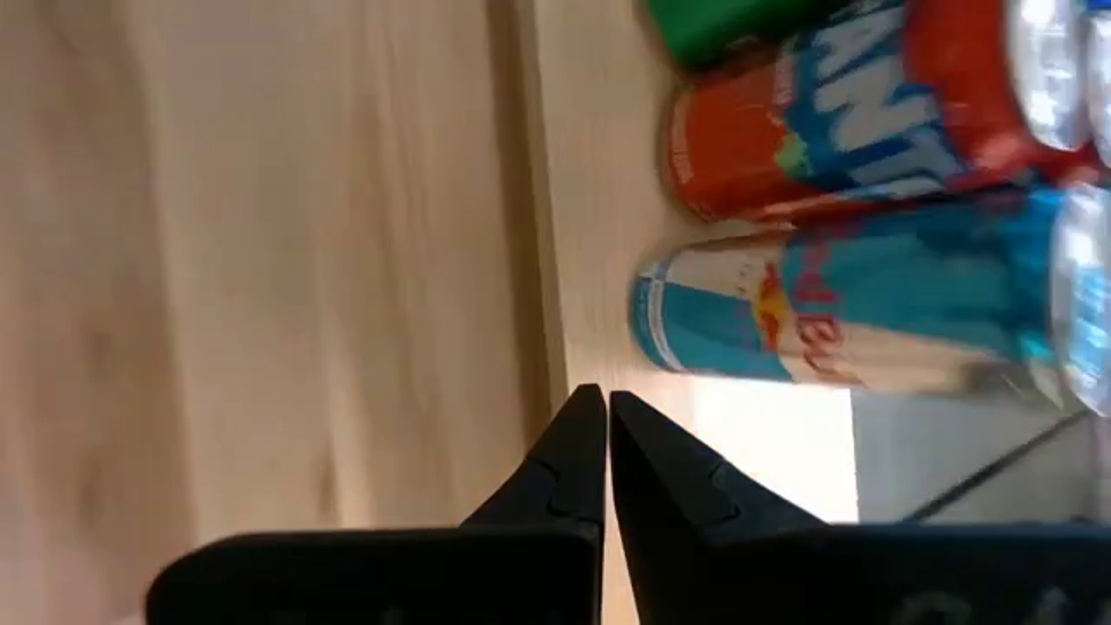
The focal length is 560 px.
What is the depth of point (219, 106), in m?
0.18
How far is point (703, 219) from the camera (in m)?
0.24
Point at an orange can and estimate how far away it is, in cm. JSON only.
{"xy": [886, 113], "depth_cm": 15.8}
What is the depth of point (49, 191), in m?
0.16
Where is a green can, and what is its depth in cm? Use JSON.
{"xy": [712, 28], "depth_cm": 20.5}
